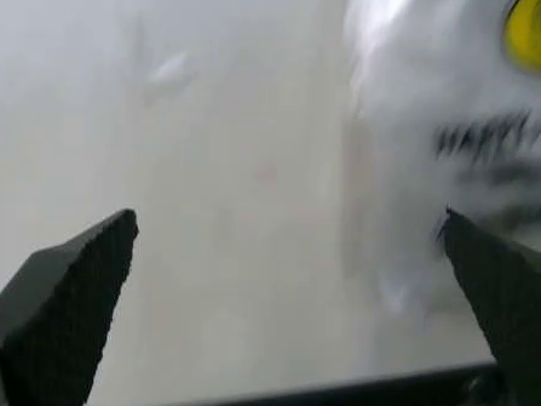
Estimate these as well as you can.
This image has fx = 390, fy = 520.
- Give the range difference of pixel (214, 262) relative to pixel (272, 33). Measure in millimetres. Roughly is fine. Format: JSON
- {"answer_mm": 74}
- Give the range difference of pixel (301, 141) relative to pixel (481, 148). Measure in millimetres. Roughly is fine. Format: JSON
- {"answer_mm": 82}
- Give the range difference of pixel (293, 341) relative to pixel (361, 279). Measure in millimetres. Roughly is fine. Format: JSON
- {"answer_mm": 111}
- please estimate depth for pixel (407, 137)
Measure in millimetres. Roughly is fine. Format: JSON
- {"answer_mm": 326}
